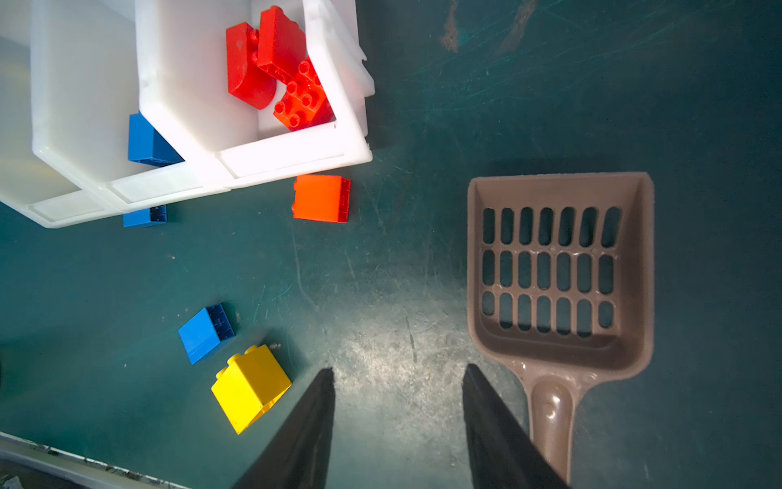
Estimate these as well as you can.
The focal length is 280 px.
From which side should air be blown at the red lego at (x=251, y=84) to move it toward the photo's middle, right or left?
Answer: left
If a sheet slid horizontally across the camera's lens and covered the brown slotted scoop at (x=560, y=233) before the blue brick at (x=207, y=330), which side did it come in from, left or right?
Answer: right
Suppose someone mistakenly exchanged the positions of the brown slotted scoop at (x=560, y=233) and the red lego at (x=251, y=84). Would the brown slotted scoop at (x=560, y=233) end up on the right or left of the red lego at (x=251, y=84) from this camera's view?
Answer: left
During a left-to-right gripper sweep in the camera's view, is the blue brick at (x=207, y=330) reached before or after the gripper's present spot?
Answer: before
